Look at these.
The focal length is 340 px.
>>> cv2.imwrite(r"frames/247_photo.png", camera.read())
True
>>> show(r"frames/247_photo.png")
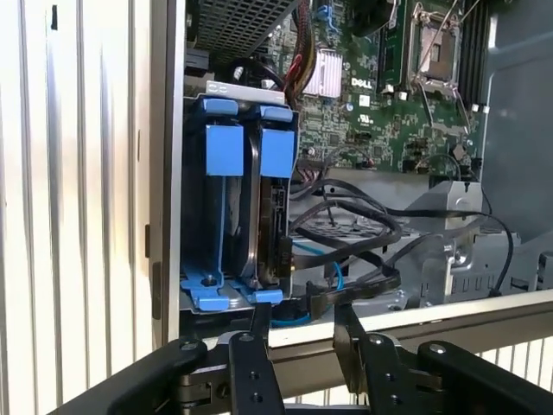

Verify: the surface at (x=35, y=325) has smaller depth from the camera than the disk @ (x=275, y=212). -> No
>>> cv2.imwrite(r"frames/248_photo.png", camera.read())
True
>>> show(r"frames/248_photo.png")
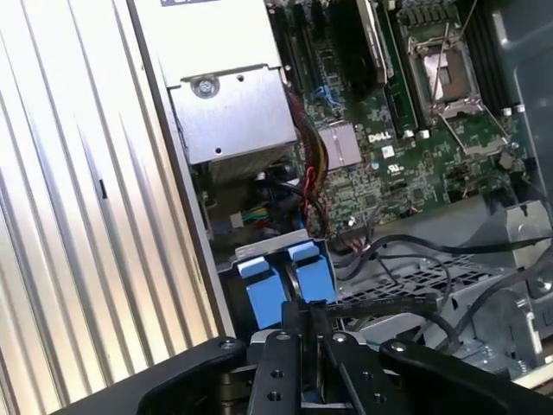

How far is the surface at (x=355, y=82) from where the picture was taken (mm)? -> 330
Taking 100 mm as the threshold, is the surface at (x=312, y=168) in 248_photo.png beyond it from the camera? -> Yes
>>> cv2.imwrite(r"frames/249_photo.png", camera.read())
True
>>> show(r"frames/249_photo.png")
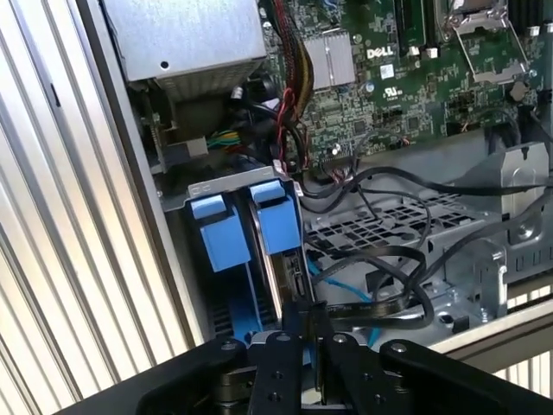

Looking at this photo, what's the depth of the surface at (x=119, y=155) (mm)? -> 310
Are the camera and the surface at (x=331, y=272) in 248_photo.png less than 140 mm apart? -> No
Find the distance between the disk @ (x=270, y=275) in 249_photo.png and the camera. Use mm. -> 197
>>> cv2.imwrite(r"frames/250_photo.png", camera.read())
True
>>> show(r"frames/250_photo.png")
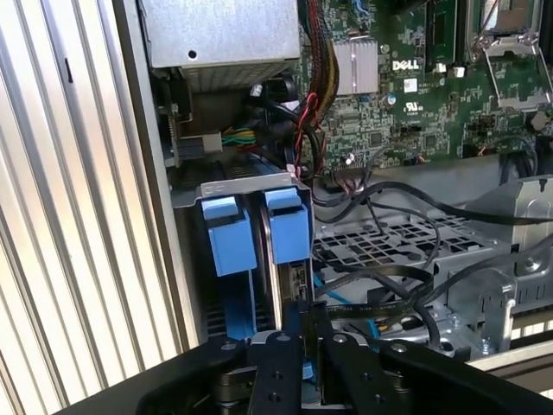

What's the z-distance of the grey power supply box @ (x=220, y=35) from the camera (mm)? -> 138
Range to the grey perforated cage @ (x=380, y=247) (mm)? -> 301
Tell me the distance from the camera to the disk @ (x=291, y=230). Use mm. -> 176
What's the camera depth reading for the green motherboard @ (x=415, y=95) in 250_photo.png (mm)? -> 315
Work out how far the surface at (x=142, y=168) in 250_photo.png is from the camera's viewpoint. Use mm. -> 308
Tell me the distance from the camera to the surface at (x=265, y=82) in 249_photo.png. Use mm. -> 264
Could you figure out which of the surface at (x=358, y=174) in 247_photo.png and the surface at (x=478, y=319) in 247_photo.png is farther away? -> surface at (x=358, y=174) in 247_photo.png
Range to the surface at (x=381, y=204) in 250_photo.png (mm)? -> 348
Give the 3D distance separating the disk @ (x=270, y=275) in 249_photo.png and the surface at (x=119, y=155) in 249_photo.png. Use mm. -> 199
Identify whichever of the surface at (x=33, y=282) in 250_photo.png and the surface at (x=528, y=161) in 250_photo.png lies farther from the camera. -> surface at (x=528, y=161) in 250_photo.png
